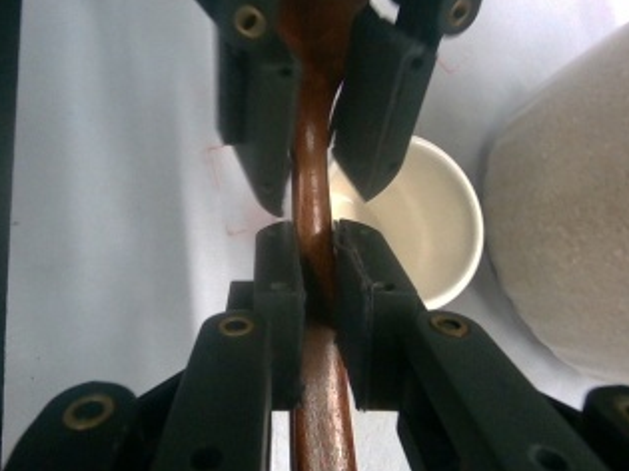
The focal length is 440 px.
estimated 3D distance, the handle at x=310, y=174 to the cup at x=422, y=222:
3.8 inches
estimated depth of the cup at x=422, y=222:
7.2 inches
nearest pick (the handle at x=310, y=174, point x=24, y=46):
The handle at x=310, y=174
